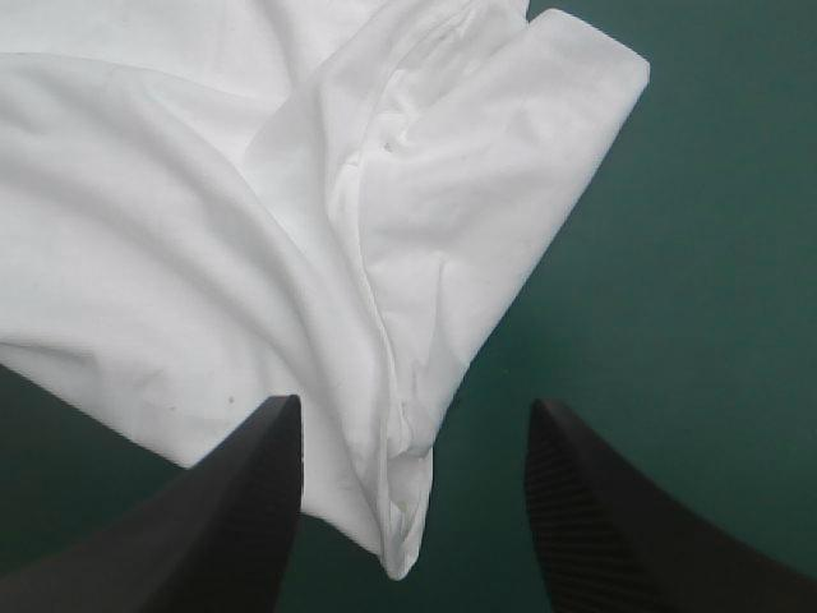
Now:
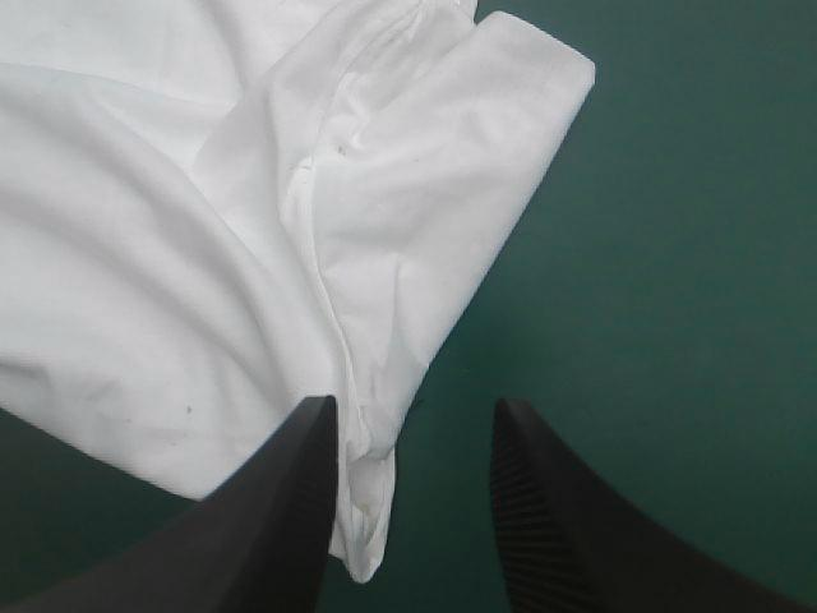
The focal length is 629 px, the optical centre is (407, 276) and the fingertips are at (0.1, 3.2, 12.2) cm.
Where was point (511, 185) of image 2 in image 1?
[559, 185]
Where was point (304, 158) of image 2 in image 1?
[352, 155]
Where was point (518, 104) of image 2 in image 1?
[569, 103]
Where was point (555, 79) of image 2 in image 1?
[608, 78]
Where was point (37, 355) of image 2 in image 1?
[86, 342]
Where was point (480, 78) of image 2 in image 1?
[531, 77]
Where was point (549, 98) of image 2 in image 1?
[601, 97]
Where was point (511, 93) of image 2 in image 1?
[562, 92]
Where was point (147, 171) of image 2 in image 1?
[197, 164]
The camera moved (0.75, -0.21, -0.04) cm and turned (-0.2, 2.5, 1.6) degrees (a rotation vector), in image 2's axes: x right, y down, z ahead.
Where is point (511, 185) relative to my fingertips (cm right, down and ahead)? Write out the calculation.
In image 1: (559, 185)
Lens distortion: small
Corrected for the turn = (559, 185) rotated by (0.2, -2.5, -1.6) degrees = (528, 180)
Parallax in x = 528 − 511 = 17 px
Pixels from centre = 528 − 407 = 121 px
Depth = (focal length × move right − pixels from centre × move ahead) ÷ parallax = (629 × 0.75 − 121 × (-0.04)) ÷ 17 = (471.75 − (-4.84)) ÷ 17 = 476.59 ÷ 17 = 28.0 cm
Right of the camera = (x − centre x) × depth ÷ focal length = (511 − 407) × 28.0 ÷ 629 = 4.6 cm
Down from the camera = (y − centre y) × depth ÷ focal length = (185 − 276) × 28.0 ÷ 629 = -4.1 cm
From the fingertips = (right, down, depth) − fingertips = (4.6, -4.1, 28.0) − (0.1, 3.2, 12.2) = (4.5, -7.3, 15.8) cm
Is that point where the fingertips would close? no
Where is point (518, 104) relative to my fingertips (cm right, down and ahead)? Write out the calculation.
In image 1: (569, 103)
Lens distortion: small
Corrected for the turn = (569, 103) rotated by (0.2, -2.5, -1.6) degrees = (535, 98)
Parallax in x = 535 − 518 = 17 px
Pixels from centre = 535 − 407 = 128 px
Depth = (focal length × move right − pixels from centre × move ahead) ÷ parallax = (629 × 0.75 − 128 × (-0.04)) ÷ 17 = (471.75 − (-5.12)) ÷ 17 = 476.87 ÷ 17 = 28.1 cm
Right of the camera = (x − centre x) × depth ÷ focal length = (518 − 407) × 28.1 ÷ 629 = 5.0 cm
Down from the camera = (y − centre y) × depth ÷ focal length = (104 − 276) × 28.1 ÷ 629 = -7.7 cm
From the fingertips = (right, down, depth) − fingertips = (5.0, -7.7, 28.1) − (0.1, 3.2, 12.2) = (4.9, -10.9, 15.9) cm
Is that point where the fingertips would close? no
